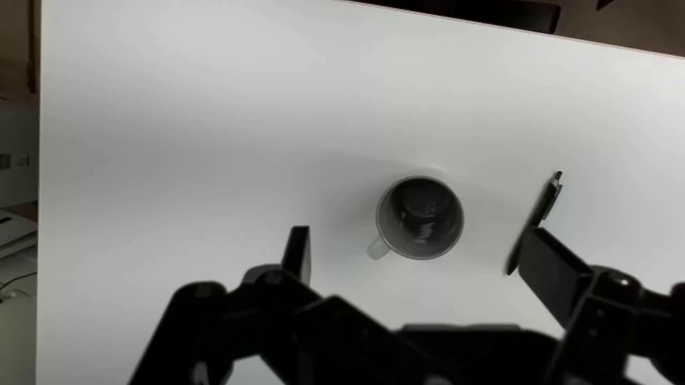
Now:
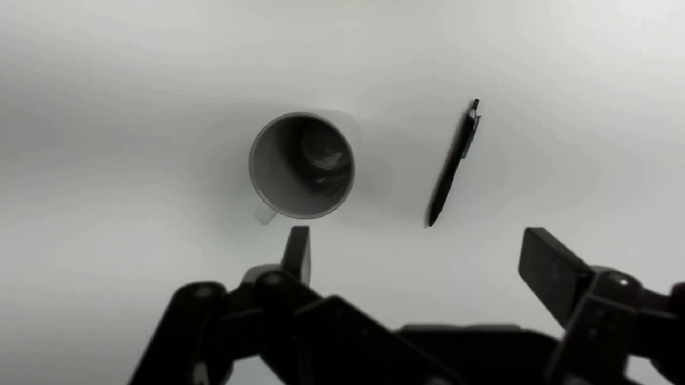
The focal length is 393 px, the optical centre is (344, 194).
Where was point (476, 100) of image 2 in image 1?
[559, 172]
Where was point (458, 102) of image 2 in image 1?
[544, 173]
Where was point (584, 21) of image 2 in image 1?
[660, 115]
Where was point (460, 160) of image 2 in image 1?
[541, 221]
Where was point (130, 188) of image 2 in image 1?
[253, 218]
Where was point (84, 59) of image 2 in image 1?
[235, 114]
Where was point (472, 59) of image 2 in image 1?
[558, 138]
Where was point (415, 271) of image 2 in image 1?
[491, 315]
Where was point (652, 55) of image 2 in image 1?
out of view
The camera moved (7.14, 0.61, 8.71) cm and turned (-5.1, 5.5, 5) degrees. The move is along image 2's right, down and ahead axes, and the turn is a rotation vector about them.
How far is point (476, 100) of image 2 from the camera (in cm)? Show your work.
In image 1: (559, 172)
Lens distortion: small
Without the rotation = (559, 172) rotated by (5.1, -5.5, -5) degrees = (510, 122)
Parallax in x = 510 - 476 = 34 px
Pixels from centre = 510 - 344 = 166 px
Depth = (focal length × move right - pixels from centre × move ahead) / parallax = (393 × 7.14 - 166 × 8.71) / 34 = (2806.02 - 1445.86) / 34 = 1360.16 / 34 = 40.0 cm
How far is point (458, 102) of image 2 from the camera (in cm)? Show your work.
In image 1: (544, 173)
Lens distortion: small
Without the rotation = (544, 173) rotated by (5.1, -5.5, -5) degrees = (496, 124)
Parallax in x = 496 - 458 = 38 px
Pixels from centre = 496 - 344 = 152 px
Depth = (focal length × move right - pixels from centre × move ahead) / parallax = (393 × 7.14 - 152 × 8.71) / 38 = (2806.02 - 1323.92) / 38 = 1482.1 / 38 = 39.0 cm
